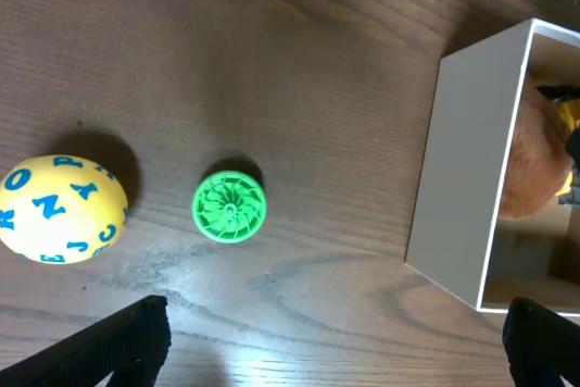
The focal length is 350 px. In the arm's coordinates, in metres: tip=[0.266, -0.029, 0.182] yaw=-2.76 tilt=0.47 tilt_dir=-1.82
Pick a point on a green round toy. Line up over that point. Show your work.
Green round toy: pixel (230, 204)
Spot straight below the gripper: (262, 220)
Gap right in the picture ≈ -0.022 m
Gap up in the picture ≈ 0.012 m
Picture right, in the arm's axes = (cos(yaw), sin(yaw)) = (cos(-2.76), sin(-2.76)) = (-0.928, -0.372)
Picture up, in the arm's axes = (-sin(yaw), cos(yaw)) = (0.372, -0.928)
Move = gap right * picture right + gap up * picture up = -0.022 * (-0.928, -0.372) + 0.012 * (0.372, -0.928) = (0.025, -0.003) m
Target = tip + move = (0.266, -0.029) + (0.025, -0.003) = (0.291, -0.032) m
Distance to move = sqrt(0.025^2 + (-0.003)^2) = 0.025 m
Lined up to begin with (within 0.02 m)? 0.025 >= 0.02, so no
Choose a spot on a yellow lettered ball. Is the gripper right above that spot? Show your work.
Yellow lettered ball: pixel (57, 208)
Spot straight below the gripper: (262, 220)
Gap right in the picture ≈ -0.113 m
Gap up in the picture ≈ 0.016 m
Picture right, in the arm's axes = (cos(yaw), sin(yaw)) = (cos(-2.76), sin(-2.76)) = (-0.928, -0.372)
Picture up, in the arm's axes = (-sin(yaw), cos(yaw)) = (0.372, -0.928)
Move = gap right * picture right + gap up * picture up = -0.113 * (-0.928, -0.372) + 0.016 * (0.372, -0.928) = (0.111, 0.027) m
Target = tip + move = (0.266, -0.029) + (0.111, 0.027) = (0.377, -0.002) m
Distance to move = sqrt(0.111^2 + 0.027^2) = 0.114 m
Lined up (within 0.02 m)? 0.114 >= 0.02, so no
